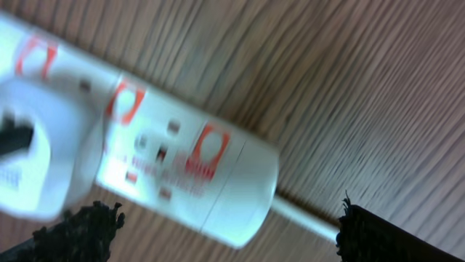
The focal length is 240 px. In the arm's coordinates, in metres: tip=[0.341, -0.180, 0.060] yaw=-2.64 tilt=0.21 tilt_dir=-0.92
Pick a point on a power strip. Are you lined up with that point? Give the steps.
Power strip: at (167, 157)
Going straight down, the gripper lands at: (232, 176)
Error right in the picture ≈ -0.038 m
Error up in the picture ≈ 0.010 m
Picture right, in the arm's axes = (cos(yaw), sin(yaw)) = (cos(-2.64), sin(-2.64)) = (-0.877, -0.481)
Picture up, in the arm's axes = (-sin(yaw), cos(yaw)) = (0.481, -0.877)
Move = error right × picture right + error up × picture up = -0.038 × (-0.877, -0.481) + 0.010 × (0.481, -0.877) = (0.038, 0.010) m
Goal = tip + move = (0.341, -0.180) + (0.038, 0.010) = (0.379, -0.170) m
Length of the move = √(0.038² + 0.010²) = 0.039 m
Lined up (within 0.02 m)? 0.039 ≥ 0.02, so no
